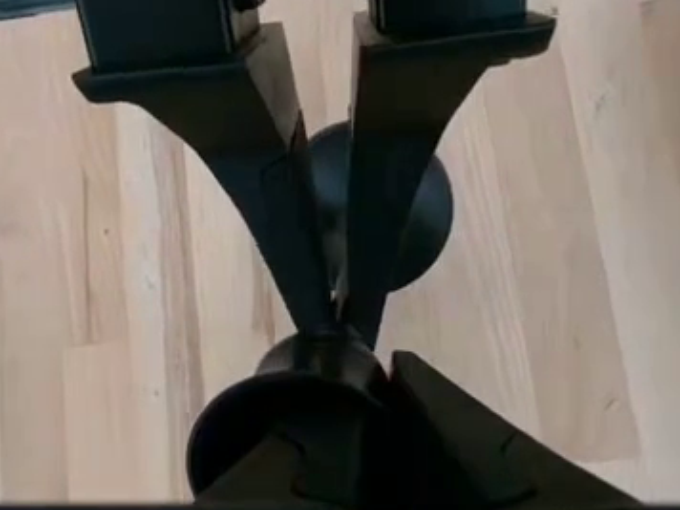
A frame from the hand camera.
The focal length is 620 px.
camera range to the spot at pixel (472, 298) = 35.2 cm
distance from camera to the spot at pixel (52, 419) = 37.7 cm
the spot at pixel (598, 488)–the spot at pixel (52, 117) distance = 43.6 cm
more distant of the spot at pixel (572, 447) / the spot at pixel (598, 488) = the spot at pixel (572, 447)
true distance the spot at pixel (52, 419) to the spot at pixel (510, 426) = 37.2 cm
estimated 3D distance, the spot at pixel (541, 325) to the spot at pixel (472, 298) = 3.9 cm
